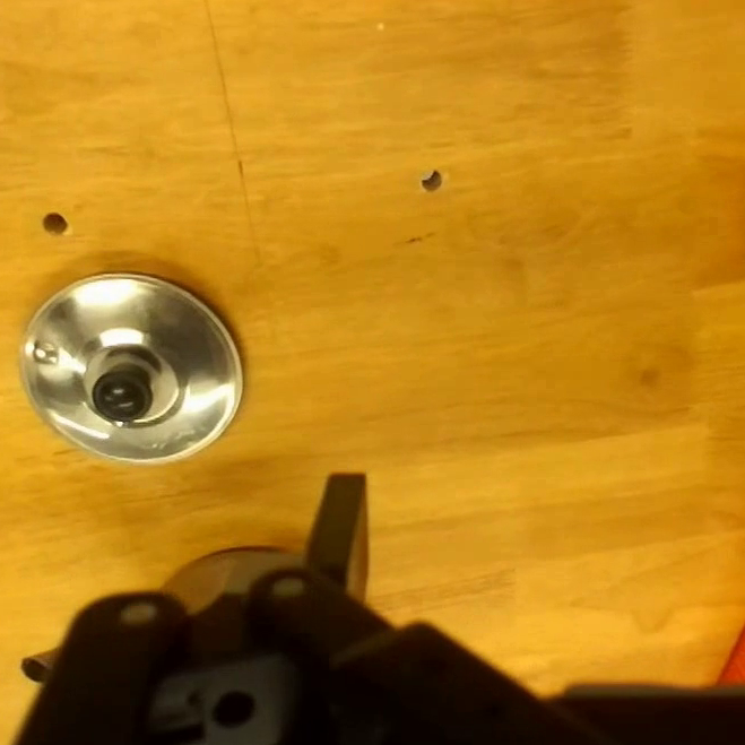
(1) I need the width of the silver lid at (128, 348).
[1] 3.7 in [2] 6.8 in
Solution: [1] 3.7 in
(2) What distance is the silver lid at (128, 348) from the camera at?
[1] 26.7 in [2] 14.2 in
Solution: [2] 14.2 in
